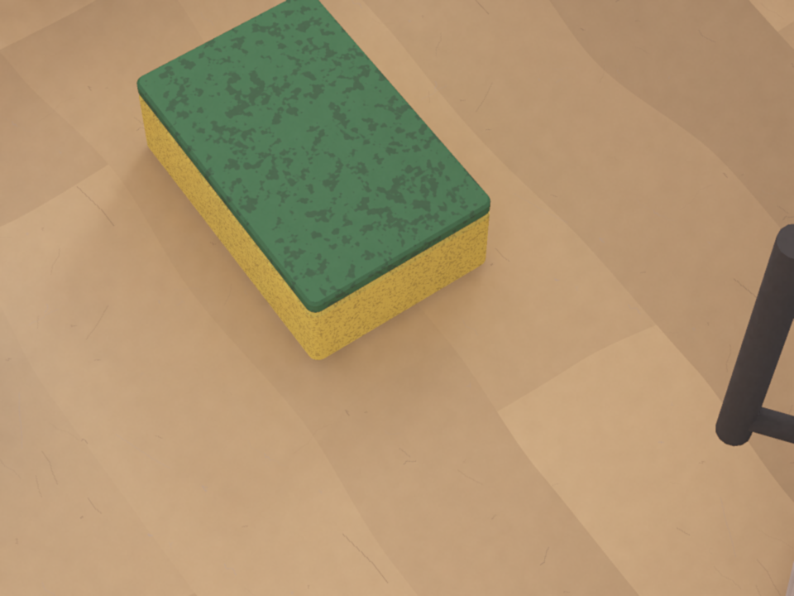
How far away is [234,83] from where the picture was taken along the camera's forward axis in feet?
2.139

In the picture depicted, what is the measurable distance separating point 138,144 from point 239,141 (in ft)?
0.199

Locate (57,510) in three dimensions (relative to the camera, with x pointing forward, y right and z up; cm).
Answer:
(61.0, -10.8, -6.8)

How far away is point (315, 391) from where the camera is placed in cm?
63.3

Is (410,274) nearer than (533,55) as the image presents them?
Yes

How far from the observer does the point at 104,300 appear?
65.1 centimetres

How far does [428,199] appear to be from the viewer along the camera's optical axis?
2.059ft

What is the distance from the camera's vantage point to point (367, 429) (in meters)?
0.626

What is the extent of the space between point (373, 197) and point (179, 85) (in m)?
0.081

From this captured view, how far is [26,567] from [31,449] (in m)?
0.041

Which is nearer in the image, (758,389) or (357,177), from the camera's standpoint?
(758,389)

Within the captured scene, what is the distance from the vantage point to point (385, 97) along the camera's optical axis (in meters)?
0.649

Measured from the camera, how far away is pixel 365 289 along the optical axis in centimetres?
61.9

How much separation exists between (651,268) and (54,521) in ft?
0.718

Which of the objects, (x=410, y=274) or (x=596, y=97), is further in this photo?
(x=596, y=97)

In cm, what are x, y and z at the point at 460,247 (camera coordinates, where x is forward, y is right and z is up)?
(63.7, 2.1, 1.7)

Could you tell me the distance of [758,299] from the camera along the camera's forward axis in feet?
1.653

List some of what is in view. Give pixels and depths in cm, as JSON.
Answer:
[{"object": "sponge", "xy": [314, 173], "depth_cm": 63.3}]
